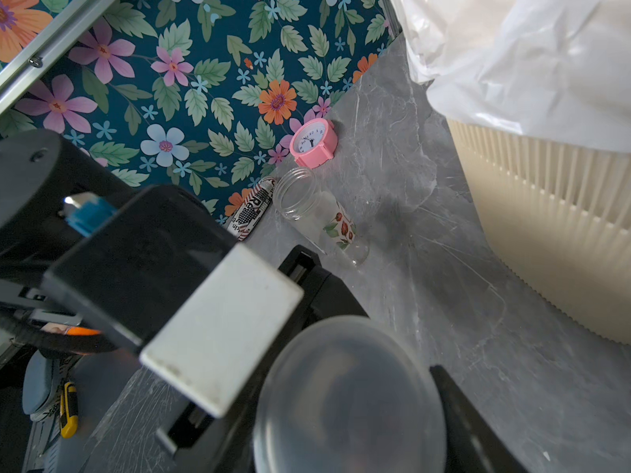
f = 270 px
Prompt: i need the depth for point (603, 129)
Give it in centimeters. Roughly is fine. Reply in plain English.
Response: The distance from the camera to point (603, 129) is 7 cm.

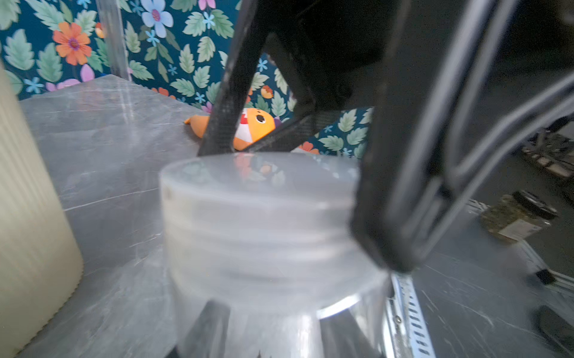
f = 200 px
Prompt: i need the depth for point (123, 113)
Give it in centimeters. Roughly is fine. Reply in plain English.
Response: The distance from the camera to point (123, 113) is 49 cm.

